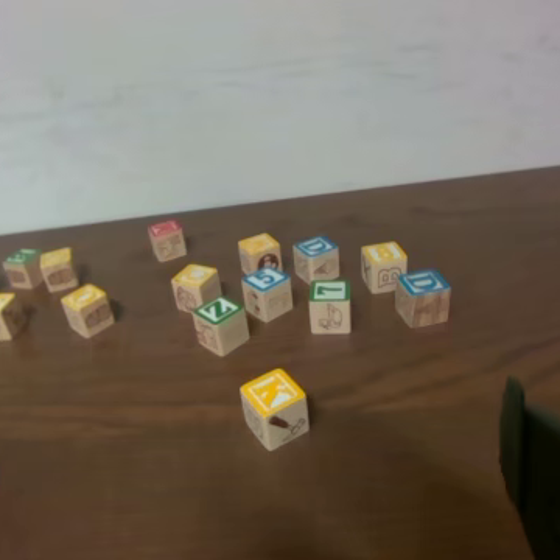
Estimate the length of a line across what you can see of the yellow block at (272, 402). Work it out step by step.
Physical size ≈ 4.2 cm
Endpoints: (259, 377), (292, 439)
Size in pixels = √((292 − 259)² + (439 − 377)²) = 70 px
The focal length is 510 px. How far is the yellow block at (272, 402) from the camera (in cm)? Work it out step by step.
Depth = focal length × physical size ÷ size in pixels = 510 × 4.2 ÷ 70 = 30.6 cm
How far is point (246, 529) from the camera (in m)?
0.266
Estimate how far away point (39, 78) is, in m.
0.559
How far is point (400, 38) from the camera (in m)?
0.533
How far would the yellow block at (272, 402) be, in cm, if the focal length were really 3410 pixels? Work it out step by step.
Depth = focal length × physical size ÷ size in pixels = 3410 × 4.2 ÷ 70 = 204.6 cm
